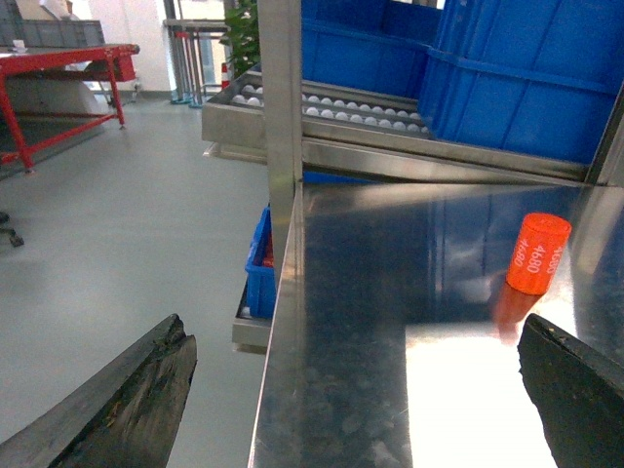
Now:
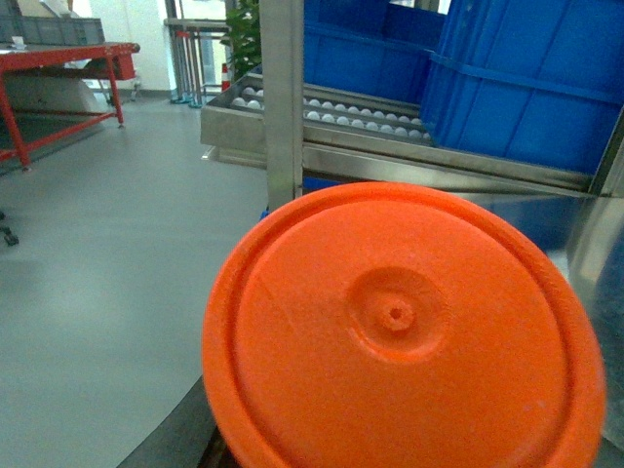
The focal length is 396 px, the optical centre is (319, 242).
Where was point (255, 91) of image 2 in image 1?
[255, 88]
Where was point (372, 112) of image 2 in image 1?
[371, 107]
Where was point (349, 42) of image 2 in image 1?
[347, 38]
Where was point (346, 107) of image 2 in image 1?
[345, 103]
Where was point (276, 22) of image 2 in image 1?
[274, 19]
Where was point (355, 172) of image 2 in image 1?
[354, 165]
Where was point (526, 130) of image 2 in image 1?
[522, 121]
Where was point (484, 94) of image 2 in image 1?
[480, 86]
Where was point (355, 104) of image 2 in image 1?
[354, 100]
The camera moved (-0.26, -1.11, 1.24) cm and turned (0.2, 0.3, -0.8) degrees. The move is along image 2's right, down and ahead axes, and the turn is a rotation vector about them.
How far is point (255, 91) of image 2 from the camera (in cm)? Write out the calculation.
Match in image 1: (255, 88)
Lens distortion: small
Corrected for the turn = (255, 88) rotated by (-0.2, -0.3, 0.8) degrees = (255, 89)
Shift in y = 89 − 91 = -2 px, too small to triangulate
Depth ≈ 109.3 cm
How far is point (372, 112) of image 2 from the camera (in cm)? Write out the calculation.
Match in image 1: (371, 107)
Lens distortion: small
Corrected for the turn = (371, 107) rotated by (-0.2, -0.3, 0.8) degrees = (371, 109)
Shift in y = 109 − 112 = -3 px, too small to triangulate
Depth ≈ 114.5 cm
